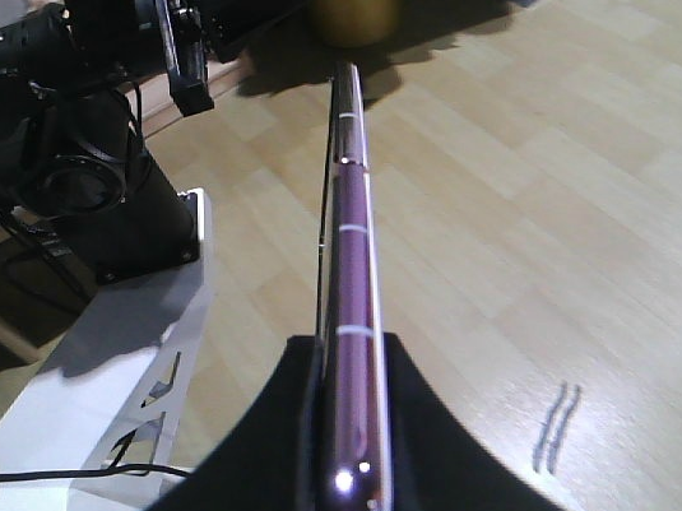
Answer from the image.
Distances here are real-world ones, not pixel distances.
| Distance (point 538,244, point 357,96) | 1.30 m |
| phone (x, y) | 349,221 |
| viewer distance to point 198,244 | 0.54 m |
